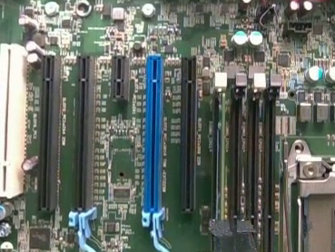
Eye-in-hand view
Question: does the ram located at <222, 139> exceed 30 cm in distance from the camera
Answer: no

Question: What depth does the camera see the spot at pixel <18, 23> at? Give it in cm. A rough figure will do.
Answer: 22 cm

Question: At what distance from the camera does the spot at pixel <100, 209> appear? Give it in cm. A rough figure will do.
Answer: 22 cm

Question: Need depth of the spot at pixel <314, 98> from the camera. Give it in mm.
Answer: 211 mm

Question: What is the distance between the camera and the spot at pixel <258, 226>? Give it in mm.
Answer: 215 mm

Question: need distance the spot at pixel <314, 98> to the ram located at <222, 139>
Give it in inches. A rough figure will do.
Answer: 3 in

